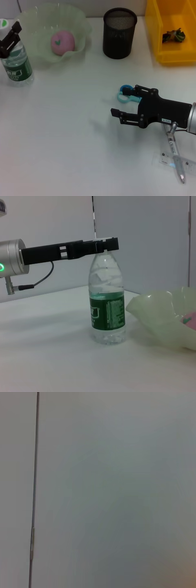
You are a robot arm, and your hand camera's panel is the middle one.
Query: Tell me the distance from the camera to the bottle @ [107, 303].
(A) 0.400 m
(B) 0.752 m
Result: (A) 0.400 m
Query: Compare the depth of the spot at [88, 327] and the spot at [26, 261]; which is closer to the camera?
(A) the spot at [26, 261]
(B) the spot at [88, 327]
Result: (A) the spot at [26, 261]
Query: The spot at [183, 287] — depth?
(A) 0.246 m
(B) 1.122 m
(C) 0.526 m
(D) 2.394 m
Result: (C) 0.526 m
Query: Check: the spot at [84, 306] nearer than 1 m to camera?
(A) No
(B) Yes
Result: (B) Yes
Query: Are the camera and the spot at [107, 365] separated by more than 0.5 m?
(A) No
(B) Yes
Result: (A) No
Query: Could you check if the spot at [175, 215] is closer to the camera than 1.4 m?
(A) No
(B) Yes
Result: (B) Yes
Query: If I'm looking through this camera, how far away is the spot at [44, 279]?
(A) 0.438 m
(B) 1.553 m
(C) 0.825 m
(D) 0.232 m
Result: (C) 0.825 m
